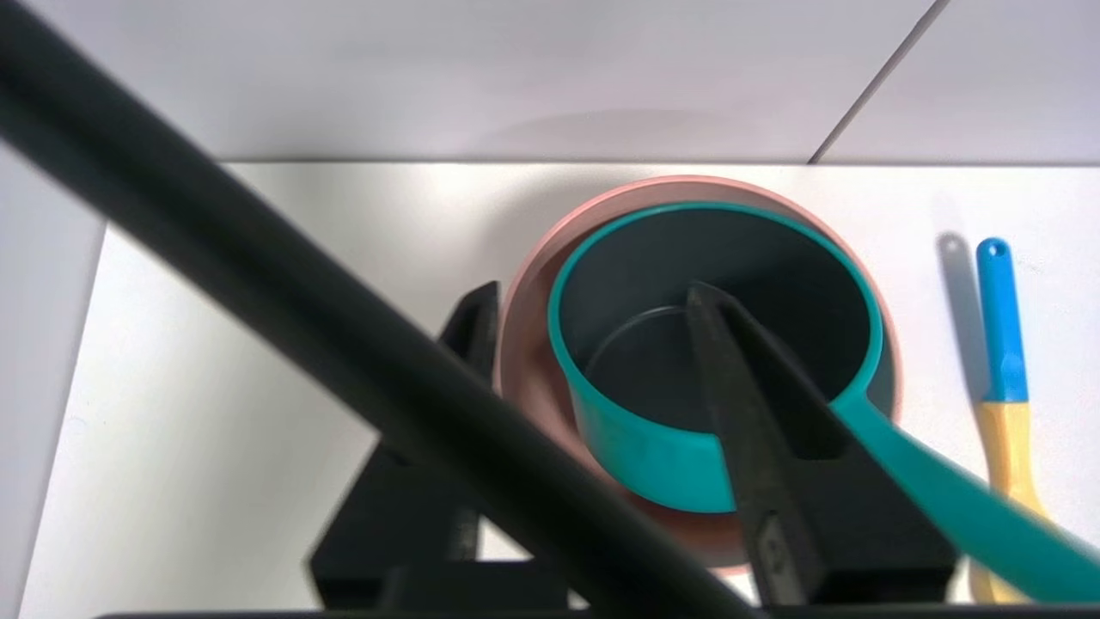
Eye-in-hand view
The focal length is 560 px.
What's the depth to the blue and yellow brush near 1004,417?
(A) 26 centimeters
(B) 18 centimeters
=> A
